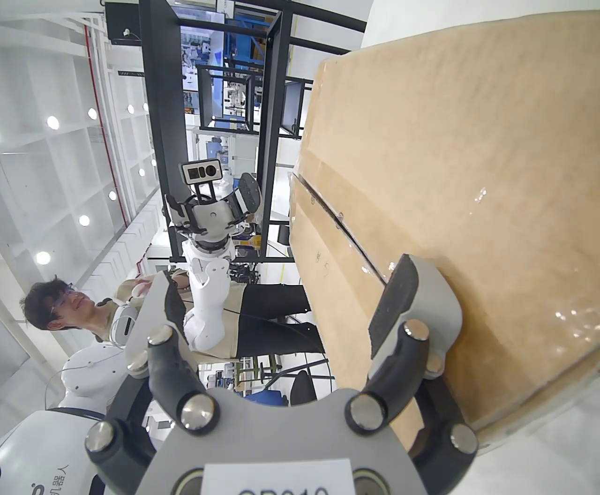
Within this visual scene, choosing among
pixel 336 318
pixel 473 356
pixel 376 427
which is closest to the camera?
pixel 376 427

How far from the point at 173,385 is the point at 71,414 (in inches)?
20.71

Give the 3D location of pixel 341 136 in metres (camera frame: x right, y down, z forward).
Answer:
(0.035, -0.084, 0.175)

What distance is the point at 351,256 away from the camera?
0.162 m

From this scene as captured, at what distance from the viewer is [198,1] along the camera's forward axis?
7.575 ft

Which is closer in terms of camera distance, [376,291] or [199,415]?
[199,415]

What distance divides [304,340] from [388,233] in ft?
2.933

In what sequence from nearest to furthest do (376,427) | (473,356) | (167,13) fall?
(376,427) → (473,356) → (167,13)

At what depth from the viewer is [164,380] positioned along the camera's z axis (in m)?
0.062

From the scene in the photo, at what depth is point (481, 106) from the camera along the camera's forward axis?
2.85 inches

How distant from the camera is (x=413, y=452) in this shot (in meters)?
0.060

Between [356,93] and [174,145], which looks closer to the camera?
[356,93]

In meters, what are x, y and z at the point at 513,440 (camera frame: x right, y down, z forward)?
(0.204, 0.183, 0.187)

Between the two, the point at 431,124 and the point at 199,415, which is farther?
the point at 431,124

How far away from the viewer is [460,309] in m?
0.074

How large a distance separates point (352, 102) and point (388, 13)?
38.2 cm

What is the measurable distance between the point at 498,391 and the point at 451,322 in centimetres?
2.4

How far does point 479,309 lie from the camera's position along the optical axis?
7.3 cm

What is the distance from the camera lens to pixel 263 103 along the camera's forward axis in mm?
859

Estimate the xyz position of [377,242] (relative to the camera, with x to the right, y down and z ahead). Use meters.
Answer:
(0.048, -0.001, 0.133)

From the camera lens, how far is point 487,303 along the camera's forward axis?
0.071 m

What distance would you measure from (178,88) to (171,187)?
13.21 inches

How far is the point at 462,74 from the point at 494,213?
55mm
